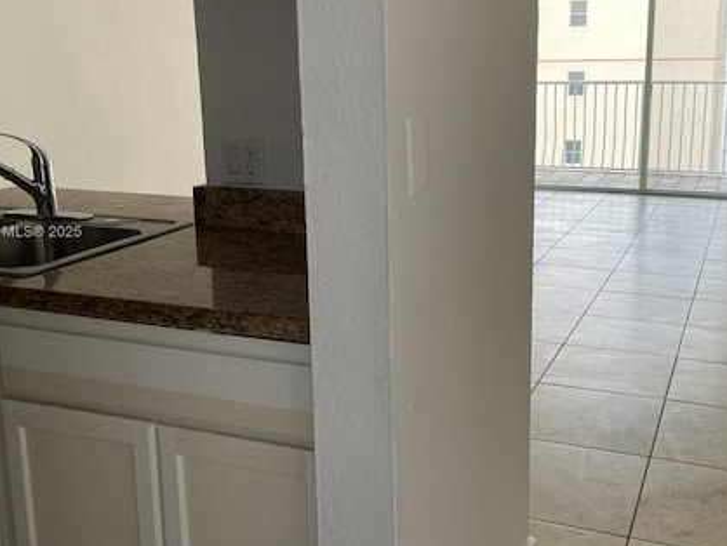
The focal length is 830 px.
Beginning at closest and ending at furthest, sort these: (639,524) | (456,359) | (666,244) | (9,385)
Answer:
(456,359) → (9,385) → (639,524) → (666,244)

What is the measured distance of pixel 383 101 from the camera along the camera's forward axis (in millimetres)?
1020

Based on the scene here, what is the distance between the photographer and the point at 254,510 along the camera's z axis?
1.44 m

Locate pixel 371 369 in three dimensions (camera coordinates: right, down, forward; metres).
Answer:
(0.01, 0.13, 1.13)

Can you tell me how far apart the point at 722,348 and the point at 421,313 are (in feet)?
9.07

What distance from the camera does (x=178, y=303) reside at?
144 cm

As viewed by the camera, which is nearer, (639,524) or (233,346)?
(233,346)

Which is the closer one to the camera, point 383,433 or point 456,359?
point 383,433

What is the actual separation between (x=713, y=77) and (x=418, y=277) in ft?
23.9

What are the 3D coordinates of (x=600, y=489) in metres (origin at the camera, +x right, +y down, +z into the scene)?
(0.71, 0.65, 2.49)

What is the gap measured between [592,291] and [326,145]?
11.8ft

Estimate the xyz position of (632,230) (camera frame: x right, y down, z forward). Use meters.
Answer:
(1.96, -0.31, 5.93)

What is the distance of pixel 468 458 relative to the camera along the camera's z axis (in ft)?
5.00

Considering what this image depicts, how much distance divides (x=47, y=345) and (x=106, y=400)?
0.15 m

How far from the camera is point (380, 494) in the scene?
1.18m

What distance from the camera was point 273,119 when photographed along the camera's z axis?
6.72 ft

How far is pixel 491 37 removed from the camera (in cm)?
141

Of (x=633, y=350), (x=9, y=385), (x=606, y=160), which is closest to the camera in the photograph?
(x=9, y=385)

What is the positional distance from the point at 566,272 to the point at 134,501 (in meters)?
3.65

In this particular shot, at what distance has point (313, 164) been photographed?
1.09 metres

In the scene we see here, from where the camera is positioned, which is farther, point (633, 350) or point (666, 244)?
point (666, 244)

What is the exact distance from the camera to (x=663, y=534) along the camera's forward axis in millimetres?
2246

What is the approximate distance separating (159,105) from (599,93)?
209 inches
